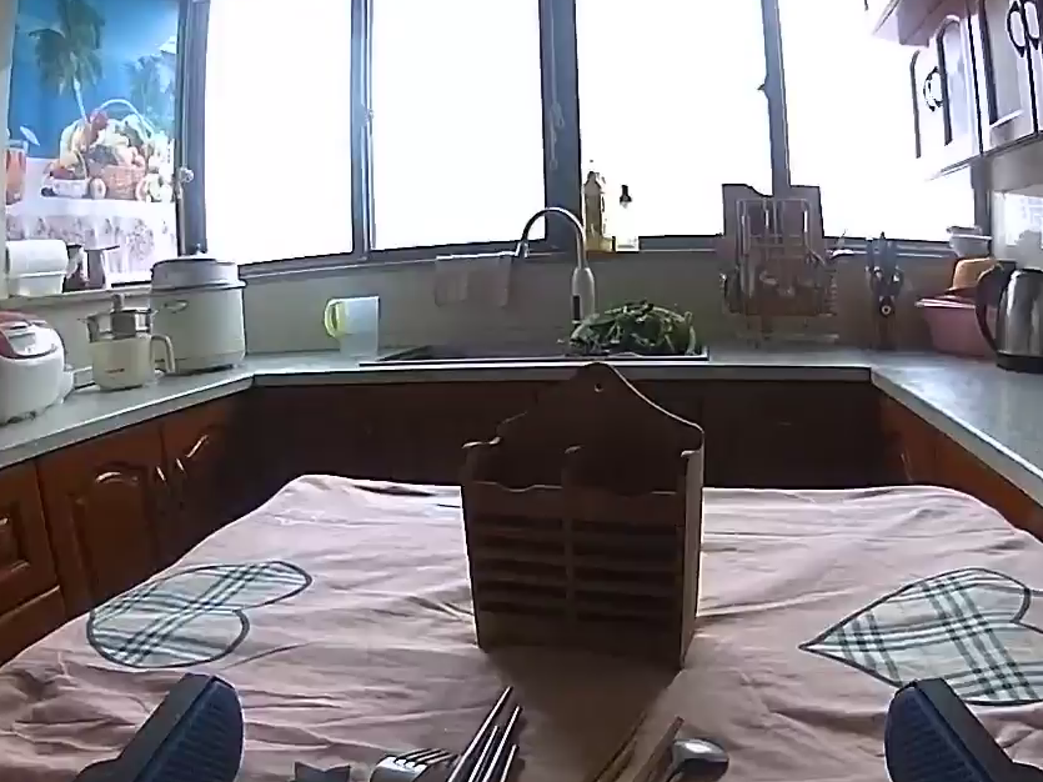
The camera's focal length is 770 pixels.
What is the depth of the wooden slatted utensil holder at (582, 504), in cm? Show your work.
Real size ≈ 18.7 cm
Edge pixels: (571, 646), (592, 363)
Apparent size = √((592 - 571)² + (646 - 363)²) = 284 px
Distance from the camera = focal length × real size / apparent size = 770 × 18.7 / 284 = 50.7 cm
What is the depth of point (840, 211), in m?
2.099
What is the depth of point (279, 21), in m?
2.267
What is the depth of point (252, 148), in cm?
239.0
